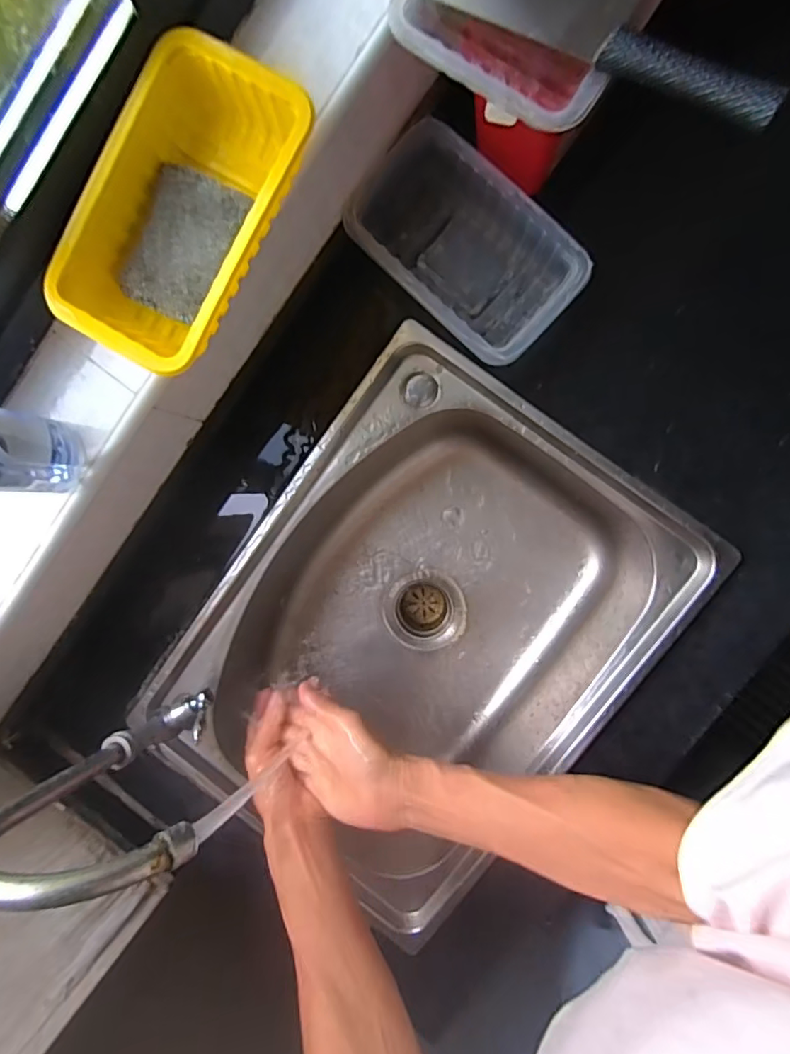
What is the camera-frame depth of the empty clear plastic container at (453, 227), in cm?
53.6
